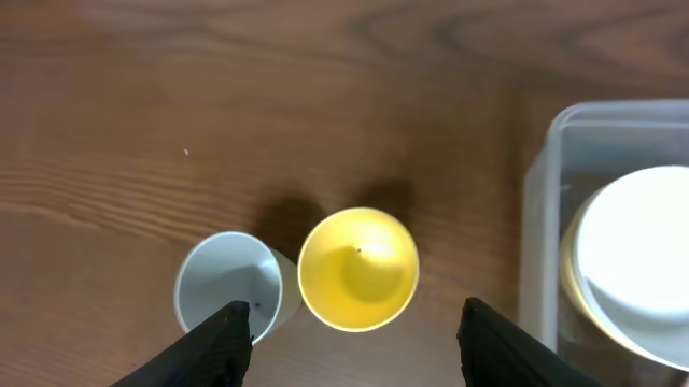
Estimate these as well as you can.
Query: How far must you still advance to be level with the yellow cup?
Result: Roughly 6.9 inches
Query: Relative to where the hand is now, is the yellow cup left or right?
Result: Right
